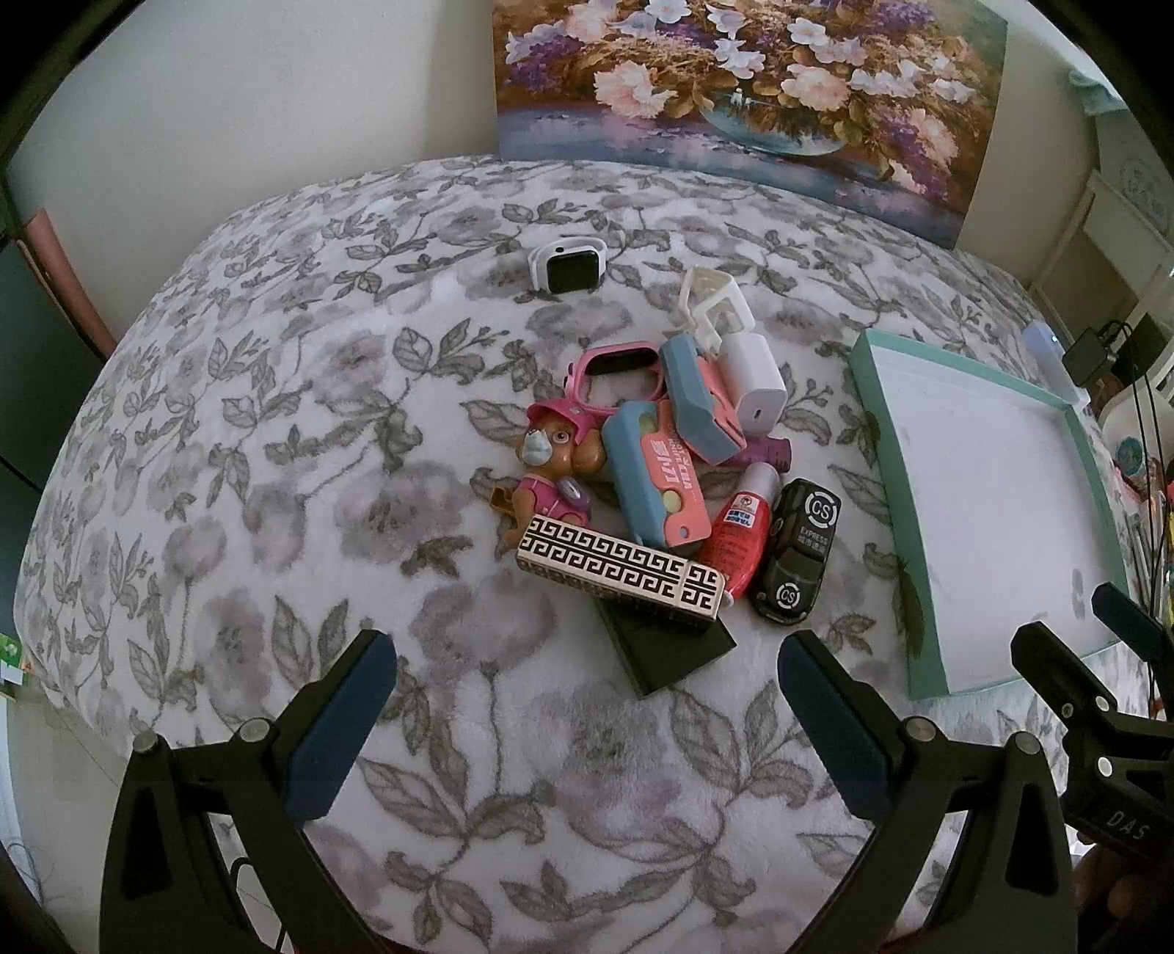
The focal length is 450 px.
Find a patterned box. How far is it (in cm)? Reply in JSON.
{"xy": [621, 573], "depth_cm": 16.3}
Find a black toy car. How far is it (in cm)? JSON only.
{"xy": [795, 562], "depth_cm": 18.4}
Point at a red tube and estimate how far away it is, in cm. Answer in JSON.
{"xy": [739, 532], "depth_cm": 19.2}
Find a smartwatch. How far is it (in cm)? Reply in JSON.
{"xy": [569, 266], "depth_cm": 27.4}
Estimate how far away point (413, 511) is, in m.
0.22
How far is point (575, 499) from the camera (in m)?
0.19
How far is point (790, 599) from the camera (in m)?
0.18
